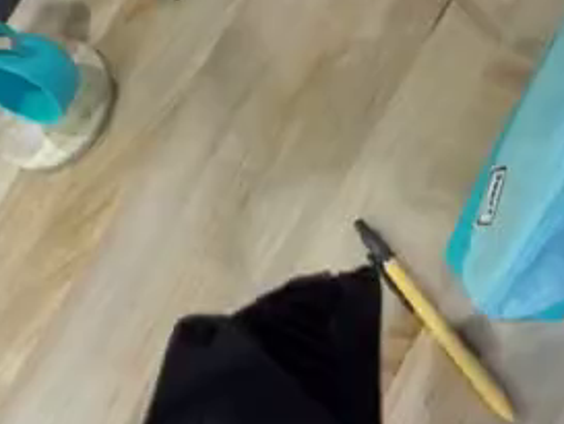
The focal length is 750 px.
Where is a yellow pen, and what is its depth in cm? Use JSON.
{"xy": [445, 336], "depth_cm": 42.6}
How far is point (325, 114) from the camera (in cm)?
49.1
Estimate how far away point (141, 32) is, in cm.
54.6
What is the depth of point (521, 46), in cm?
46.4
